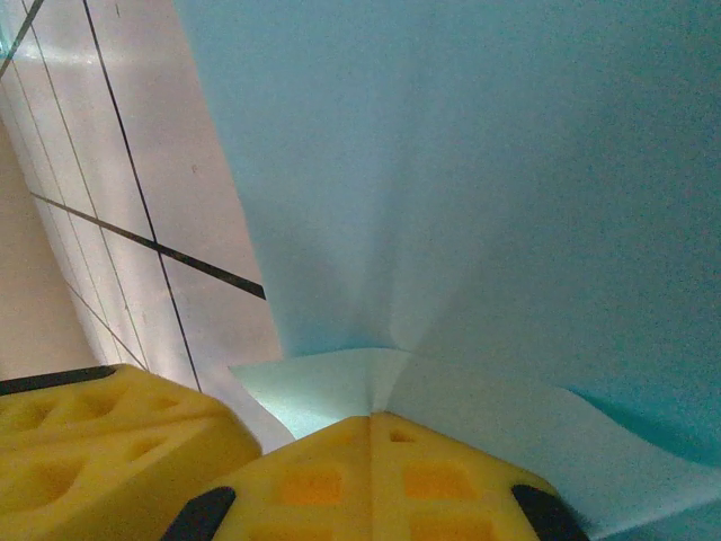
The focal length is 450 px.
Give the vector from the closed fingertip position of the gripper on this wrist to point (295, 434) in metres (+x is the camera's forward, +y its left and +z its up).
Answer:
(0.020, 0.018, -0.006)

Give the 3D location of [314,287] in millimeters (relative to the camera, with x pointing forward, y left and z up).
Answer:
(95, 10, -3)

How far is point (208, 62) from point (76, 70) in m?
0.122

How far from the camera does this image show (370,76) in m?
0.064

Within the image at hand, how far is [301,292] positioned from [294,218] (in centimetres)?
1.8

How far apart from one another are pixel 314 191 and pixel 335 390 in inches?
1.71

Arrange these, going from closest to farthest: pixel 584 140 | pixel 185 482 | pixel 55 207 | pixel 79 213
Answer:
1. pixel 584 140
2. pixel 185 482
3. pixel 79 213
4. pixel 55 207

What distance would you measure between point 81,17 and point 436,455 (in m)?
0.180

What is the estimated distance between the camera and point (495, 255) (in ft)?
0.191

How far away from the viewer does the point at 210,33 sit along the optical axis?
0.305 feet

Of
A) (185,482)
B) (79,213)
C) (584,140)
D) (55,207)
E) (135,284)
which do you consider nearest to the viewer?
(584,140)

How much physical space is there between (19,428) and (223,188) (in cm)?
6.6

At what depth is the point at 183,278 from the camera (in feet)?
0.537

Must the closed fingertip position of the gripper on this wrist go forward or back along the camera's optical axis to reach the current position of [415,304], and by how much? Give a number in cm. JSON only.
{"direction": "back", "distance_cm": 2.0}

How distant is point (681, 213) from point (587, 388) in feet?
0.078

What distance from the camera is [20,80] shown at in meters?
0.288

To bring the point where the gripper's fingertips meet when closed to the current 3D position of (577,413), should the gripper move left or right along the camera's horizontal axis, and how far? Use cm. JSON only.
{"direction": "right", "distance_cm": 2.6}

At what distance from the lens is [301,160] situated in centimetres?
8.4

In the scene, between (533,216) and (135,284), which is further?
(135,284)

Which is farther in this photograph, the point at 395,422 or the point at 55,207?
the point at 55,207

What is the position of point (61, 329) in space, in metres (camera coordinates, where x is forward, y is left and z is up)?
(0.553, 0.375, -0.068)

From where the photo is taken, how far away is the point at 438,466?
70mm

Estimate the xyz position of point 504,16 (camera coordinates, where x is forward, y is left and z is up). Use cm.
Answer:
(4.7, -1.5, 2.8)

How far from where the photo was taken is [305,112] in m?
0.078

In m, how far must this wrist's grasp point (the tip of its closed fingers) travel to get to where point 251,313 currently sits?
0.052

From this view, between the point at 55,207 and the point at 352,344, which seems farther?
the point at 55,207

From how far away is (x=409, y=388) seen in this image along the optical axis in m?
0.081
